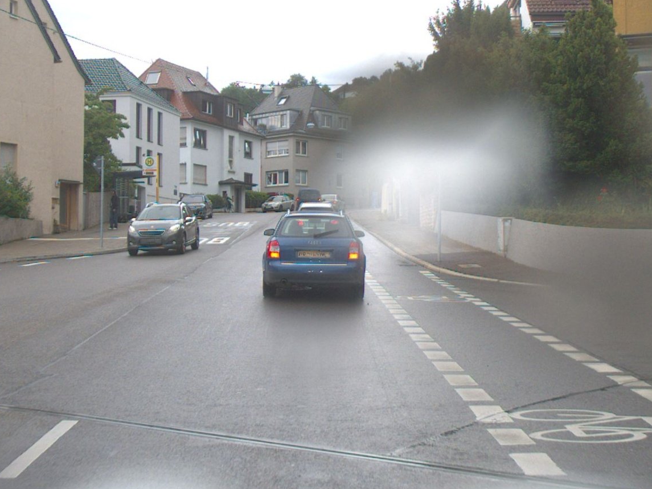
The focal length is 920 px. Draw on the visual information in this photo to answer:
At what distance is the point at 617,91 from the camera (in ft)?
68.0

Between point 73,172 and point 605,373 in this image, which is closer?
point 605,373

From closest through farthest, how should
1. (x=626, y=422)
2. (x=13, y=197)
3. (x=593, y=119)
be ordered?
(x=626, y=422) → (x=593, y=119) → (x=13, y=197)

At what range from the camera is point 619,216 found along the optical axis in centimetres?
2100

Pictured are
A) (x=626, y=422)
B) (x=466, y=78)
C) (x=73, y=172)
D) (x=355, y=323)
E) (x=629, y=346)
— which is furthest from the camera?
(x=73, y=172)

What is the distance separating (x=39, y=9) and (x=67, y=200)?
8.45 metres

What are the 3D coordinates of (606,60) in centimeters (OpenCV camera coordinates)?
(635, -397, 2064)

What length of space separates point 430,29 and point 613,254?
61.0 feet

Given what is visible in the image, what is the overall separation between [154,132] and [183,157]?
1321cm

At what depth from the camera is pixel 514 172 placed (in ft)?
83.9

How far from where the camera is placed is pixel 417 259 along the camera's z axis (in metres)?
25.4

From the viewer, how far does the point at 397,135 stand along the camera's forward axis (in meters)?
47.1

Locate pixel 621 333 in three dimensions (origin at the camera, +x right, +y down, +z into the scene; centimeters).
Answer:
(374, 107, 1167)

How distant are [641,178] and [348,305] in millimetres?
11213

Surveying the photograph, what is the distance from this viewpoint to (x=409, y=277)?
20.6 metres

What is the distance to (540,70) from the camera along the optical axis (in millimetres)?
23043

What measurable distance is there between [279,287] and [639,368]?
21.7 ft

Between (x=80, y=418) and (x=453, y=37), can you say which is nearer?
(x=80, y=418)

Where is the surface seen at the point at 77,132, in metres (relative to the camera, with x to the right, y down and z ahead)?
(-11.72, -5.05, 43.19)

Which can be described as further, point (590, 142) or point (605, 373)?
point (590, 142)

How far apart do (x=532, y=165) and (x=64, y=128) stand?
83.7ft

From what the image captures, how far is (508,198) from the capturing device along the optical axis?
28072mm

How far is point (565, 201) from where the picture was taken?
2398 cm
